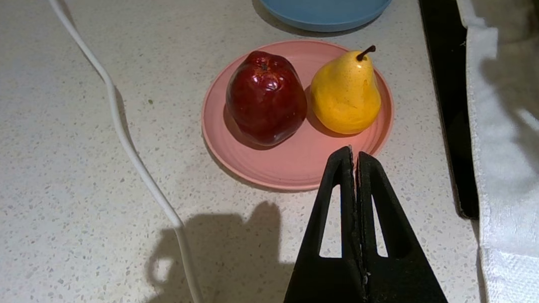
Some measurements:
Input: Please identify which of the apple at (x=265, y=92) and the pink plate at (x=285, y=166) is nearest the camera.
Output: the apple
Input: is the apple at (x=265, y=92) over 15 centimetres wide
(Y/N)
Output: N
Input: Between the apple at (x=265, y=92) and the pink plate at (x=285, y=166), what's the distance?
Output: around 7.7 centimetres
